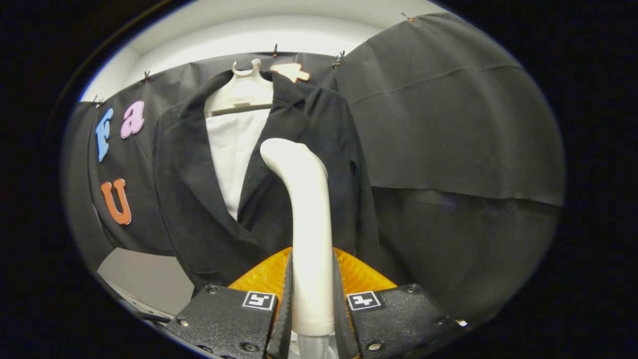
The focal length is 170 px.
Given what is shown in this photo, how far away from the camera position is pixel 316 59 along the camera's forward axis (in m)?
0.749

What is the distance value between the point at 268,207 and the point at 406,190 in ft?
1.443

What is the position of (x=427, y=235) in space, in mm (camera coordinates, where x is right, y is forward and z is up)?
(349, 433, -201)

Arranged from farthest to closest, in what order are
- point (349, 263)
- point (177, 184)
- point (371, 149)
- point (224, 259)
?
point (371, 149), point (224, 259), point (177, 184), point (349, 263)

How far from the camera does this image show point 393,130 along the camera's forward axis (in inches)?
19.80

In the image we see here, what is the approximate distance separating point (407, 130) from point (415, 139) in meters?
0.044

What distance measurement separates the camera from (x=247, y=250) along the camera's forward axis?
23.8 centimetres

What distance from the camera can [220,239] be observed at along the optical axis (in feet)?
0.743

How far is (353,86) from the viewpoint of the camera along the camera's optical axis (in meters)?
0.654

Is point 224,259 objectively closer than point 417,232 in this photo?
Yes

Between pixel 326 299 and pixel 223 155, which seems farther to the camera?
pixel 223 155

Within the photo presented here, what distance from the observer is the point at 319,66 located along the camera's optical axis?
2.517 ft

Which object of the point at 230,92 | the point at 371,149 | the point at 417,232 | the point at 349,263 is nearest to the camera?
the point at 349,263

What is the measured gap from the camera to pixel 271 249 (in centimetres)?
25.1

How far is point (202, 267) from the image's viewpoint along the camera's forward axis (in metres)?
0.212

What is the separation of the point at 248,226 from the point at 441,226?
0.499 m

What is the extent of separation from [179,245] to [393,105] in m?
0.715

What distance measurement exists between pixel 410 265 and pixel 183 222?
732 mm

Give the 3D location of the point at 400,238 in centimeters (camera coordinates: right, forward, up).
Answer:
(30.9, 55.4, -25.5)

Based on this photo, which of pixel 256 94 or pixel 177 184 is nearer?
pixel 177 184

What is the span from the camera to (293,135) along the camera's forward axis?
248 mm

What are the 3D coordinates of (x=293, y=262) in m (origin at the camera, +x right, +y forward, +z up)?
(-0.018, 0.108, -0.068)

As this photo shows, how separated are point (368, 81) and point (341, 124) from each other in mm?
462
